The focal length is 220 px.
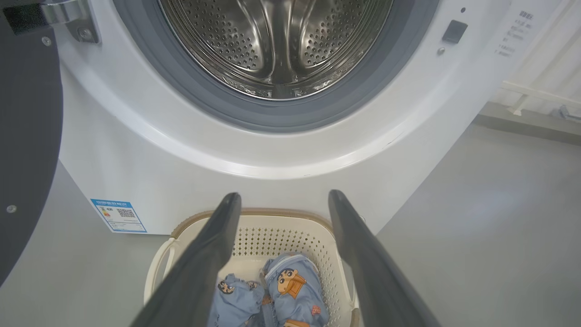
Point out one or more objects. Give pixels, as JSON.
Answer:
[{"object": "steel drum", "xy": [277, 40]}]

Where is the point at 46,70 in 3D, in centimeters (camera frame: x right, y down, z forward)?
(-20.4, -7.4, 17.8)

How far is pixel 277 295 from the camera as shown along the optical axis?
13.78 inches

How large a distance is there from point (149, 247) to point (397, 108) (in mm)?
514

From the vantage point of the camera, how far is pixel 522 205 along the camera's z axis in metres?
0.74

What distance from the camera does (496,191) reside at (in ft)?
2.54

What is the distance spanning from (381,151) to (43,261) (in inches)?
24.65

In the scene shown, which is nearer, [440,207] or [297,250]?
[297,250]

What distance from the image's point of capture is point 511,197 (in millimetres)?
766

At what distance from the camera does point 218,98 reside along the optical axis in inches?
10.85

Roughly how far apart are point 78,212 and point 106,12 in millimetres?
469

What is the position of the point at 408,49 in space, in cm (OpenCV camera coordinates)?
(13.5, -12.2, 24.9)

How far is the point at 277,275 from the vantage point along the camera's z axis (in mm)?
363

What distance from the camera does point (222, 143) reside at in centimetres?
32.2

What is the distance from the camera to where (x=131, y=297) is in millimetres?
378

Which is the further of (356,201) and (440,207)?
(440,207)

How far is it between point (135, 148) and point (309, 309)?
1.116 ft

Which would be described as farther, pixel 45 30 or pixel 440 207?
pixel 440 207
